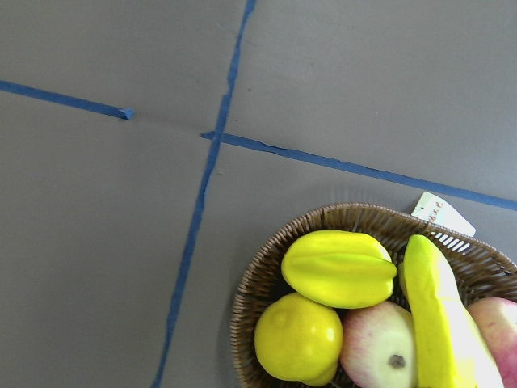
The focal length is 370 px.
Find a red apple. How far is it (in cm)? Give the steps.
Pixel: (377, 357)
Opposite edges: (342, 344), (414, 344)
Span in the image = 414 − 342 = 72 px
Real span ≈ 5.9 cm
Depth = focal length × real span / span in the image = 370 × 5.9 / 72 = 30.3 cm
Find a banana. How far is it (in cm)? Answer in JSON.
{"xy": [455, 359], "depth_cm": 27.8}
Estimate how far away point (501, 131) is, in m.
0.42
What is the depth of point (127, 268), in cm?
37.0
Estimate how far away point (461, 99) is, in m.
0.42
